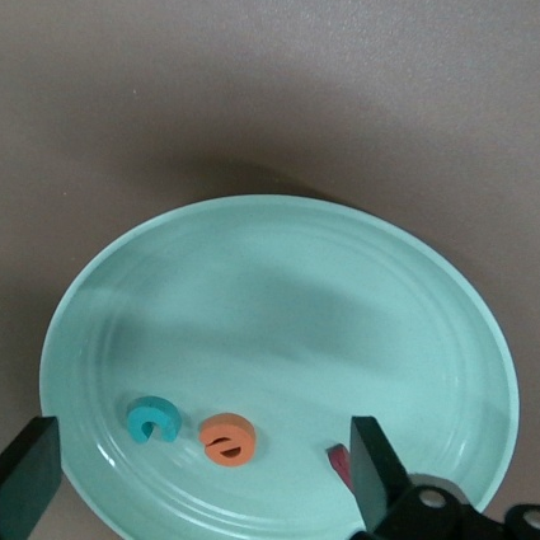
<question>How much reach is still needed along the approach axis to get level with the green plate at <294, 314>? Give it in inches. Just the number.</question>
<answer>2.0</answer>
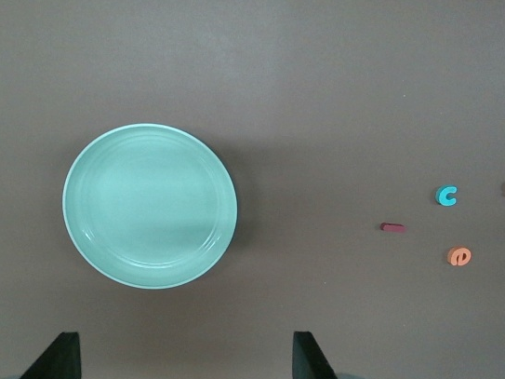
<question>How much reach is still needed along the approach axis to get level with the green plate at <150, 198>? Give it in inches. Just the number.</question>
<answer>10.7</answer>
